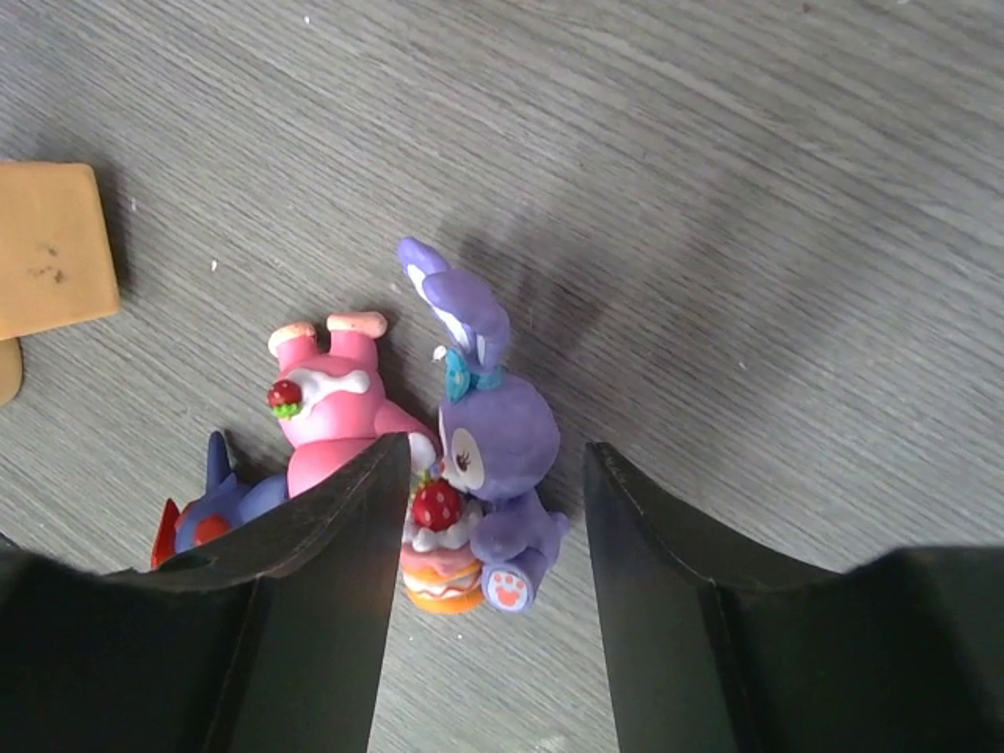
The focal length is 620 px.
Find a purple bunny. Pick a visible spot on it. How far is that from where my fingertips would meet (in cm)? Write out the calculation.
Where the fingertips would meet: pixel (492, 450), depth ≈ 14.9 cm
Purple bunny: pixel (499, 435), depth ≈ 14.3 cm
Ahead = object depth - fingertip depth = 14.3 - 14.9 = -0.6 cm
Right of the fingertips ≈ 0.2 cm
Down from the fingertips ≈ -0.4 cm
Total distance = sqrt(ahead^2 + right^2 + down^2) = sqrt((-0.6)^2 + 0.2^2 + (-0.4)^2) = 0.7 cm
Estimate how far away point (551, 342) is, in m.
0.166
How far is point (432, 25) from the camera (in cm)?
15.3
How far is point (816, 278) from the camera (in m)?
0.142
